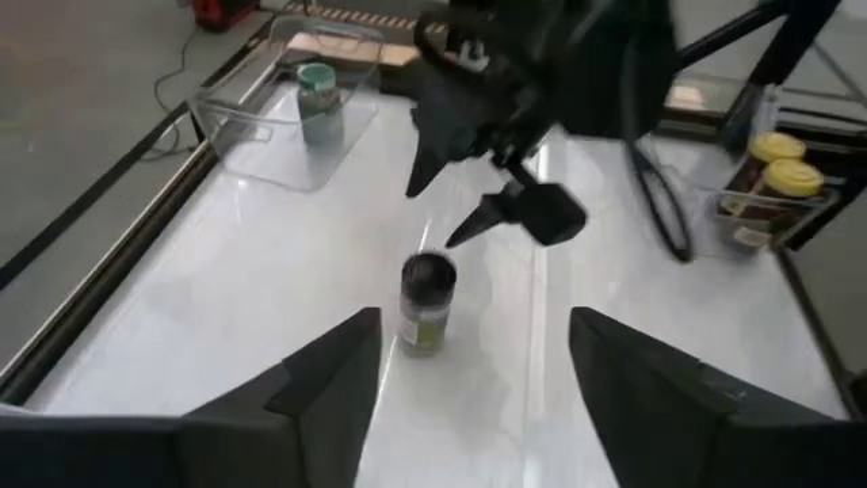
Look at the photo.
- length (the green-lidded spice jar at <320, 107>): 4.0 inches
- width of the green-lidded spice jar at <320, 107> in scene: 2.1 inches
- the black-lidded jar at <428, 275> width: 1.6 inches
